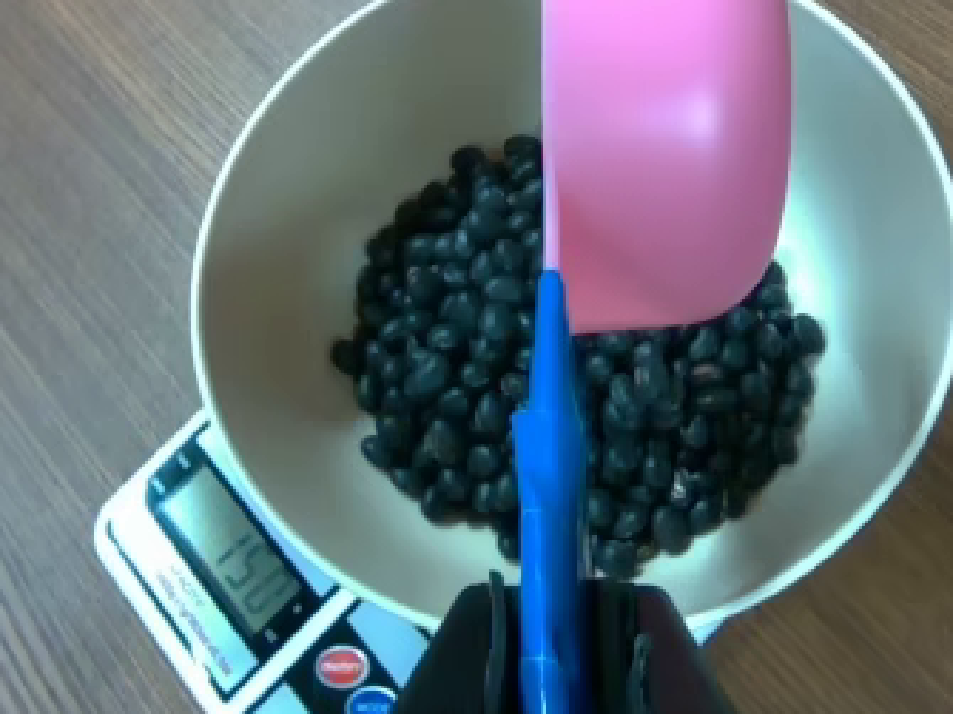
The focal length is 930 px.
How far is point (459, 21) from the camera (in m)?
0.244
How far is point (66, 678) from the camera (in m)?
0.277
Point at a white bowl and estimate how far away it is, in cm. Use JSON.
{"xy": [413, 83], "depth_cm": 25.0}
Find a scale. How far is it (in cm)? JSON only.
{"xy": [291, 655], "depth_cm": 25.5}
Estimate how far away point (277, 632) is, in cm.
25.8
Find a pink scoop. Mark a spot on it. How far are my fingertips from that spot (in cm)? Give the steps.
Where the fingertips would meet: pixel (568, 633), depth: about 9.5 cm
Pink scoop: pixel (667, 12), depth: about 12.5 cm
Forward = object depth - fingertip depth = 12.5 - 9.5 = 3.0 cm
Right of the fingertips: about 1.3 cm
Down from the fingertips: about -7.3 cm
Total distance = sqrt(forward^2 + right^2 + down^2) = sqrt(3.0^2 + 1.3^2 + (-7.3)^2) = 8.0 cm
